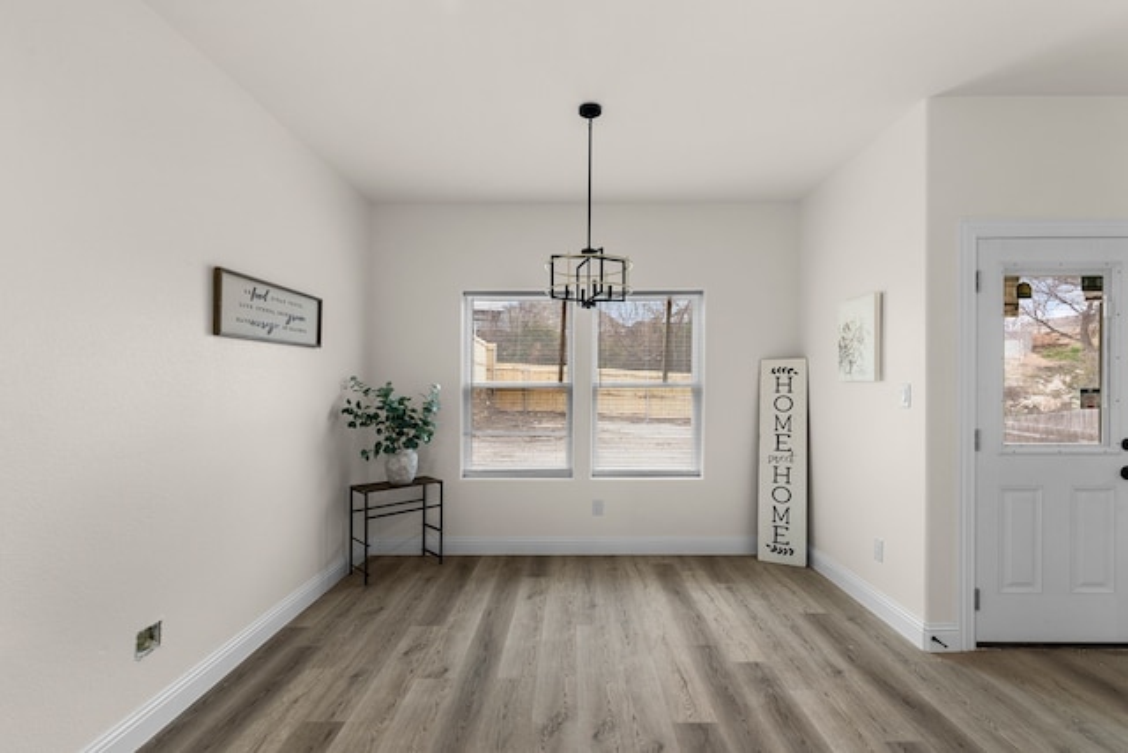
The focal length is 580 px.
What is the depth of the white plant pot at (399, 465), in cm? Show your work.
Opposite edges: (402, 450), (402, 485)
True span ≈ 25.4 cm
Span in pixels = 485 - 450 = 35 px
Depth = focal length × true span / span in pixels = 580 × 25.4 / 35 = 420.9 cm
